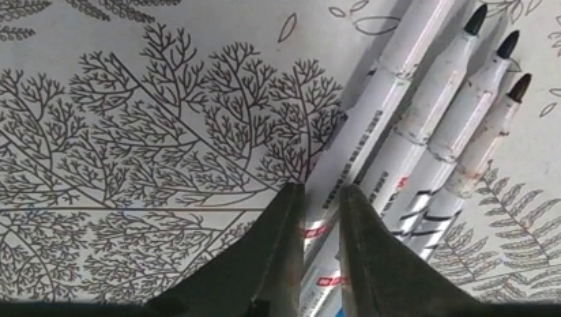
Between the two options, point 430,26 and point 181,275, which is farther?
point 181,275

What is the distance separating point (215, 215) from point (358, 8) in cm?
6.8

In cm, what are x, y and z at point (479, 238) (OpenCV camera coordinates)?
(6.1, 2.4, 17.6)

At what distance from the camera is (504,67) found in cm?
13.7

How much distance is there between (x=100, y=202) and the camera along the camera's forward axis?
0.512ft

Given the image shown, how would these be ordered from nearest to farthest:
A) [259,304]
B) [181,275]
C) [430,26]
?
[259,304] < [430,26] < [181,275]

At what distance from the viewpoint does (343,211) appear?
4.83 inches

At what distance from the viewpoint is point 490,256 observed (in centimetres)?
18.0

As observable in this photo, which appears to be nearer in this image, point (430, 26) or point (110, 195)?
point (430, 26)

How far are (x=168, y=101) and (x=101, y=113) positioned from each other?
0.052ft

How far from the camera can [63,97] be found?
138 millimetres

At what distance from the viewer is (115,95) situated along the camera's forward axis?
5.45 inches

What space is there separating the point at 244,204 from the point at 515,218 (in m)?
0.081

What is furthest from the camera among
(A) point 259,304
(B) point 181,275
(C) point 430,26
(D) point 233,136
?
(B) point 181,275

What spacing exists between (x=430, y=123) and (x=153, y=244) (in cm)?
8.2

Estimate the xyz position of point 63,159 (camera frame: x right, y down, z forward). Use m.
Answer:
(-0.053, 0.000, 0.148)

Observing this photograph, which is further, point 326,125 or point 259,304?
point 326,125

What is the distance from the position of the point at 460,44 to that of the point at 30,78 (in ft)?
0.322

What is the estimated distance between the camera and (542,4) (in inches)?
5.22

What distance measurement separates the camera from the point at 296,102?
0.470ft

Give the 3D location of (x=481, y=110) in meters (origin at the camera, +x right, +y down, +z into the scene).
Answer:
(0.051, -0.012, 0.143)

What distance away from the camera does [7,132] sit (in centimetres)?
14.2
